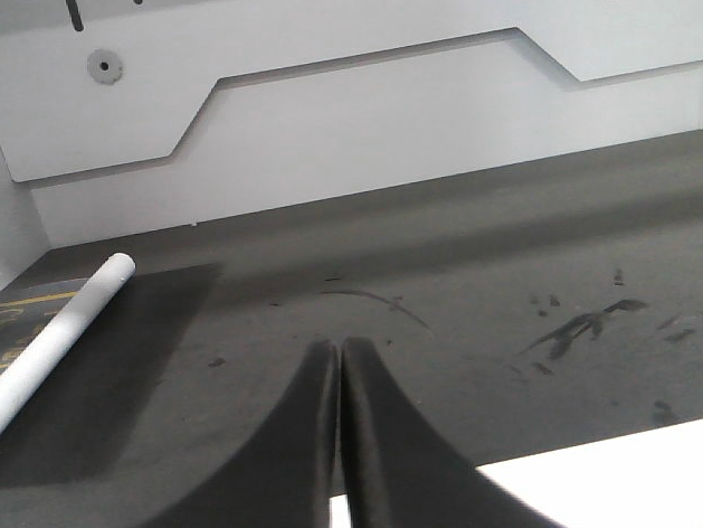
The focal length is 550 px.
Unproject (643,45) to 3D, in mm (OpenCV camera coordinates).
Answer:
(505, -379, 962)

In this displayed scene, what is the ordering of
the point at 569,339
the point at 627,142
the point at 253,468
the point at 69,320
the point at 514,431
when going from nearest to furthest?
1. the point at 253,468
2. the point at 514,431
3. the point at 569,339
4. the point at 69,320
5. the point at 627,142

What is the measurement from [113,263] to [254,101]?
1.231ft

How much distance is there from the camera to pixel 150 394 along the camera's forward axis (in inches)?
19.05

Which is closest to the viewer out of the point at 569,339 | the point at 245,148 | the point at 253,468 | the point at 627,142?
the point at 253,468

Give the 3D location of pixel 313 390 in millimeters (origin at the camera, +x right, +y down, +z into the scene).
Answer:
(-6, 21, 93)

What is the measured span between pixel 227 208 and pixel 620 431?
0.768 metres

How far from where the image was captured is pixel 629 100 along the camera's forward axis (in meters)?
1.013

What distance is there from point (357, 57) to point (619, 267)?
1.822ft

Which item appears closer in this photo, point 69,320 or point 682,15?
point 69,320

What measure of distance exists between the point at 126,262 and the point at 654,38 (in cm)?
93.7

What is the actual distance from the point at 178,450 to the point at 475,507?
38.8 centimetres

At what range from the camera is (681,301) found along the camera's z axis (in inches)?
19.53

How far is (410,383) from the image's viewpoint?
0.443 m

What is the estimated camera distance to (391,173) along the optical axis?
1.006m

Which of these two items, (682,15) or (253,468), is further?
(682,15)

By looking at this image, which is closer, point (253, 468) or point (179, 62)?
point (253, 468)

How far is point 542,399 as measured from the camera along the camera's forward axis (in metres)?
0.402

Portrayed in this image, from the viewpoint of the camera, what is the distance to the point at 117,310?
2.206 ft

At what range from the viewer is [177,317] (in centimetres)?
62.5

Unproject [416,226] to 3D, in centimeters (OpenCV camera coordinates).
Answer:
(9.2, -5.3, 78.9)

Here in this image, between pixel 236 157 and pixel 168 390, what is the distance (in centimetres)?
55.7

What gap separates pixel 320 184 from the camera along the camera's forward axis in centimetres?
99.5
